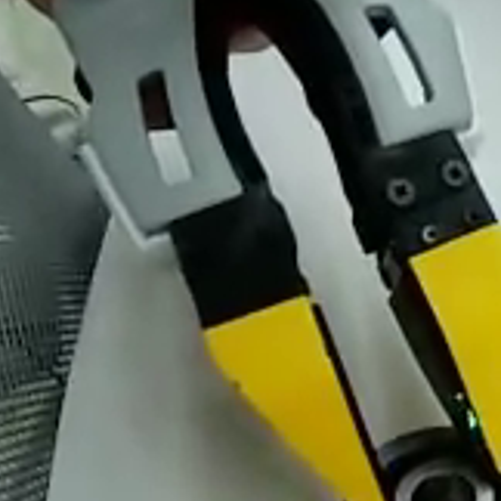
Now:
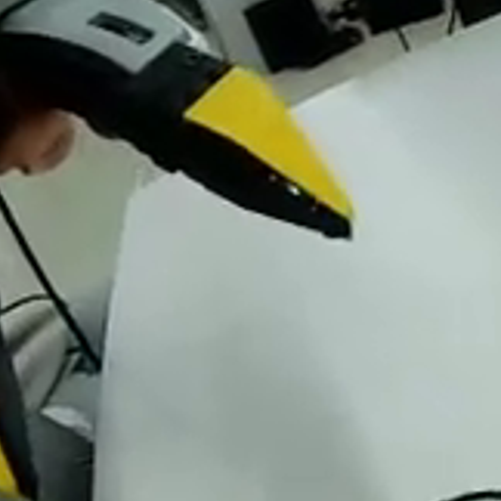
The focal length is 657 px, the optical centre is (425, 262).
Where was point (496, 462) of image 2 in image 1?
hidden
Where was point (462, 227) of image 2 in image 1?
[487, 106]
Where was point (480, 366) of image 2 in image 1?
hidden
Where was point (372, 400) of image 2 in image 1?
hidden
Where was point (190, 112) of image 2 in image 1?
moved
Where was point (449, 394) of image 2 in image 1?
hidden
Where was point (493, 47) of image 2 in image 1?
out of view
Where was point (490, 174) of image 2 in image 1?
out of view
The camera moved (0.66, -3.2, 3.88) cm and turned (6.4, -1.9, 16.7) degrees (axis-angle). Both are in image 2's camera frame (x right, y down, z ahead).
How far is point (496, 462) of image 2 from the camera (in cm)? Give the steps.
Same point in image 1: hidden, so can't triangulate
Depth by eye ≈ 16.6 cm
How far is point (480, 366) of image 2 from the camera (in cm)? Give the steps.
Same point in image 1: hidden, so can't triangulate
Depth by eye ≈ 19.8 cm
